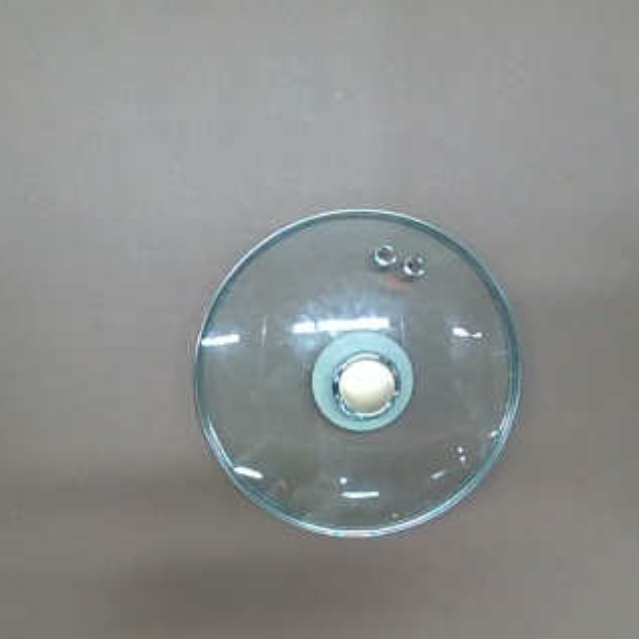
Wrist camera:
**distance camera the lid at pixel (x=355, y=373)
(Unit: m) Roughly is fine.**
Close to 0.54 meters.

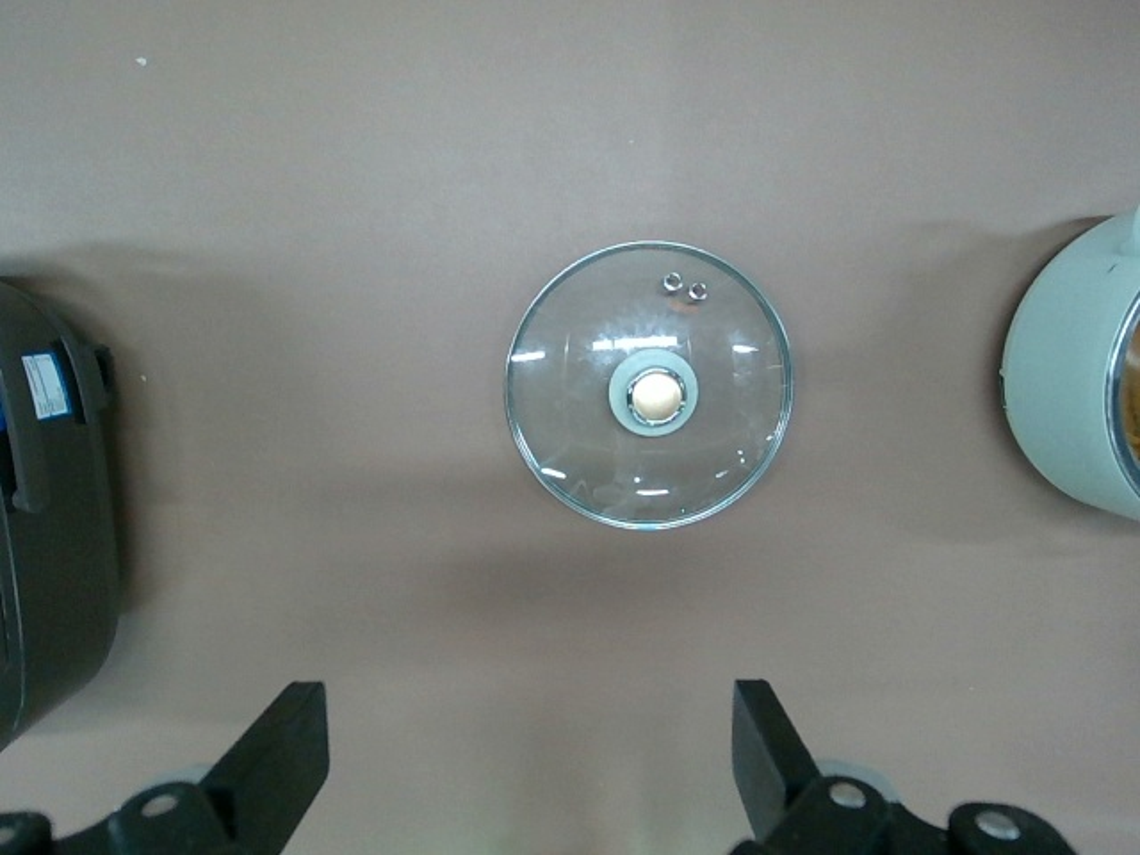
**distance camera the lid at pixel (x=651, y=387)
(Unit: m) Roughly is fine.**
Close to 0.54 meters.

